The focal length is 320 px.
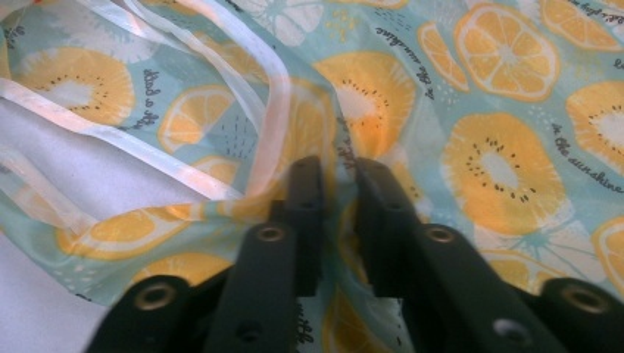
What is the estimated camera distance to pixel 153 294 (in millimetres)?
59

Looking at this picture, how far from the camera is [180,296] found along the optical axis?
0.058 metres
